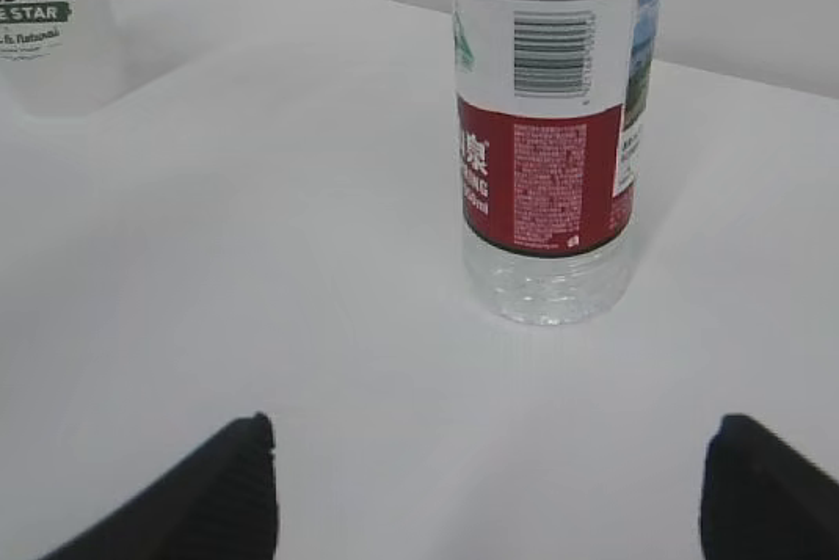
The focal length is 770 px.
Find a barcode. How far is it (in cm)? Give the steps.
Location: (554, 44)
Opposite edges: (555, 13), (555, 96)
Size in the image = 96 - 13 = 83 px
True size ≈ 2.3 cm
Distance = focal length × true size / size in the image = 770 × 2.3 / 83 = 21.3 cm
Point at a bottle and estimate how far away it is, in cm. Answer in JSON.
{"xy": [557, 13], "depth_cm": 20.8}
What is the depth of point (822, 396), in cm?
25.5
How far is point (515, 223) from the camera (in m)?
0.254
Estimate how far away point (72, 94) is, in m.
0.424
